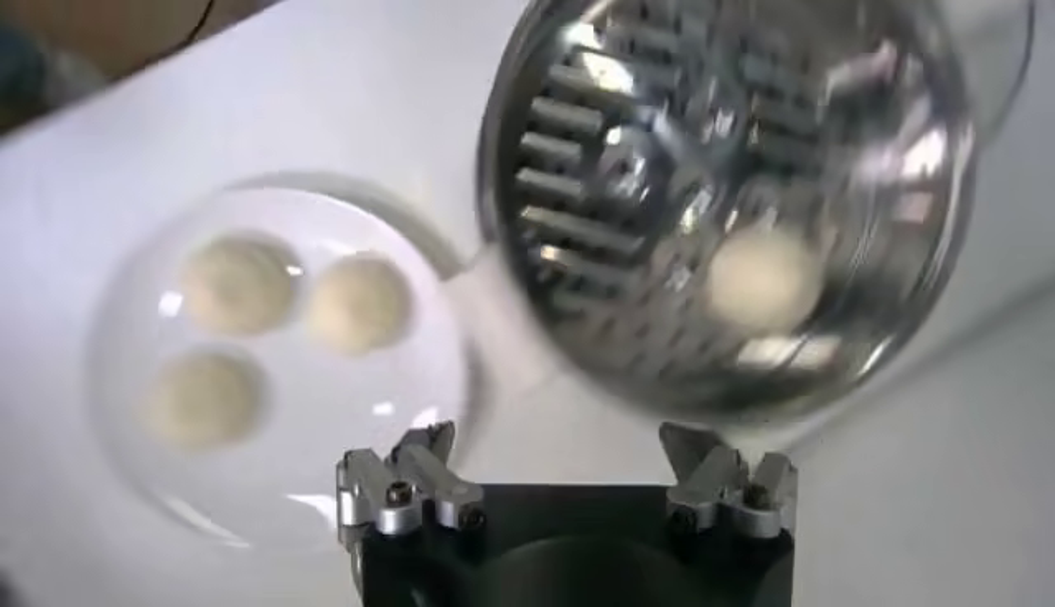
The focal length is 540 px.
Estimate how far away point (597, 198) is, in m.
0.363
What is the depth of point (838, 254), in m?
0.397
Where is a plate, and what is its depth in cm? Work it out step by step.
Position in the image: (248, 492)
Edges: (138, 491), (400, 235)
Size in pixels = sqrt((400 - 138)**2 + (491 - 235)**2) = 366 px
True size ~ 32.5 cm
Distance from the camera = focal length * true size / size in pixels = 540 * 32.5 / 366 = 48.0 cm
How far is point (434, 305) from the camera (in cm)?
48.1
